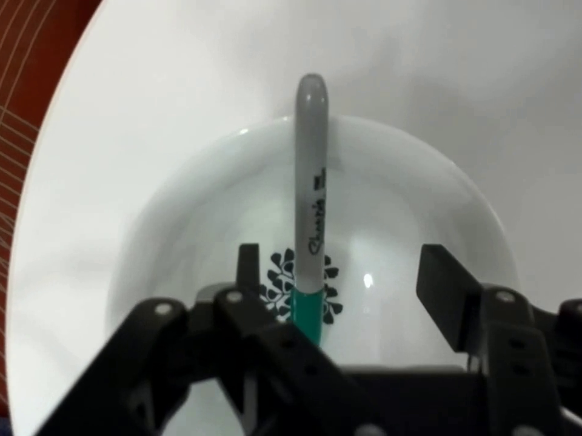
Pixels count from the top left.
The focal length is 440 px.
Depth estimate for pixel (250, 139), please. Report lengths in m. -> Roughly 0.152 m.
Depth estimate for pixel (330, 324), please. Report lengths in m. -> Roughly 0.216 m.
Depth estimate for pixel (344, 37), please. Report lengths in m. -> Roughly 0.216 m.
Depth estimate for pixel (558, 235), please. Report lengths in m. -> Roughly 0.233 m.
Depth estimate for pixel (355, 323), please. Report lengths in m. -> Roughly 0.217 m.
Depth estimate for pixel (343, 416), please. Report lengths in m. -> Roughly 0.074 m.
